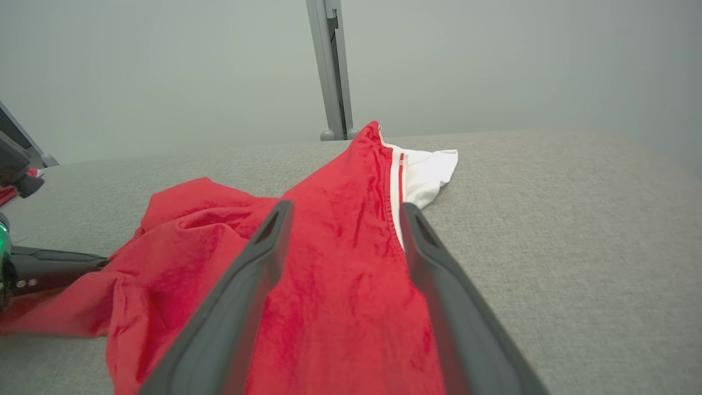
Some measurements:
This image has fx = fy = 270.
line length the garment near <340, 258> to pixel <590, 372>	16 centimetres
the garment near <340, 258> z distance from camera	20 centimetres
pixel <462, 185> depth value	27 centimetres
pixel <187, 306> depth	19 centimetres
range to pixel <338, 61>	59 centimetres
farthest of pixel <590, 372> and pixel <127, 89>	Pixel <127, 89>
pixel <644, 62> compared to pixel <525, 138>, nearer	Pixel <525, 138>
